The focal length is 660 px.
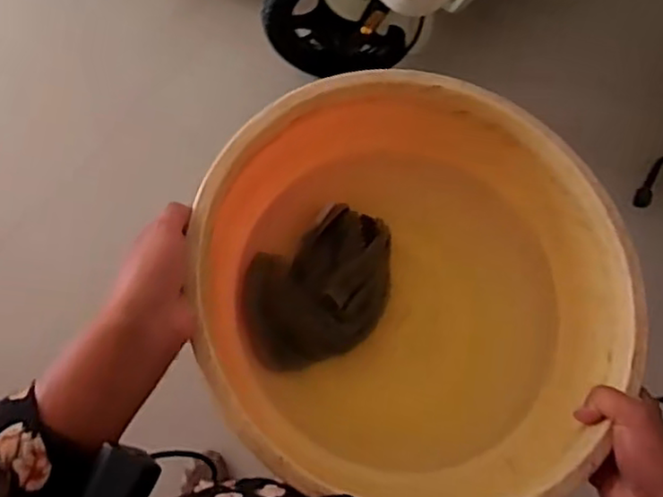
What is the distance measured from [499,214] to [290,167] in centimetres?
21.1

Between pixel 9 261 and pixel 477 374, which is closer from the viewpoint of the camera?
pixel 477 374

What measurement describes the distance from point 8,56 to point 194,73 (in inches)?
22.69

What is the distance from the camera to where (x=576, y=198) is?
1.973 feet

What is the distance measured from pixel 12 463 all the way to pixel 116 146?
5.332 ft

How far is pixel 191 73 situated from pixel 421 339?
145.0 centimetres

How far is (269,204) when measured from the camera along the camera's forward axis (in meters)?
0.615

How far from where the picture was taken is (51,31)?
1968 millimetres

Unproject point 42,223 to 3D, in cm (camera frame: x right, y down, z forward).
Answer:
(-81.1, -7.0, 182.8)

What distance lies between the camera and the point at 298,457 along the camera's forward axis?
21.28 inches

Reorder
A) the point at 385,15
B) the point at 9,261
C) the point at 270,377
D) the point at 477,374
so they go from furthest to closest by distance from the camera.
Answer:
the point at 9,261
the point at 385,15
the point at 477,374
the point at 270,377

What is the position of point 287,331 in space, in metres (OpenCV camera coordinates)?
(-0.040, 0.074, 0.596)

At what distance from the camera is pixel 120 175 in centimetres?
183.9

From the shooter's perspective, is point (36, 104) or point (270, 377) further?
point (36, 104)

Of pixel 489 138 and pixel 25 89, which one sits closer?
pixel 489 138

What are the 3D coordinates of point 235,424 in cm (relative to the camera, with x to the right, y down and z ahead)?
(-6.6, 12.0, 46.1)

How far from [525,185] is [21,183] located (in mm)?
1611

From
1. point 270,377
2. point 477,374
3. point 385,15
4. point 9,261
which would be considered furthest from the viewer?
point 9,261

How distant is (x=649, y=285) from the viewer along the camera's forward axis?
1702 mm

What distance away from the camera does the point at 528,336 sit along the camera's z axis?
0.637 metres

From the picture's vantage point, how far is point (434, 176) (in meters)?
0.651

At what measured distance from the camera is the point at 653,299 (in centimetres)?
168.6

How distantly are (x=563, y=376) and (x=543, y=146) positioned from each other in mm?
207
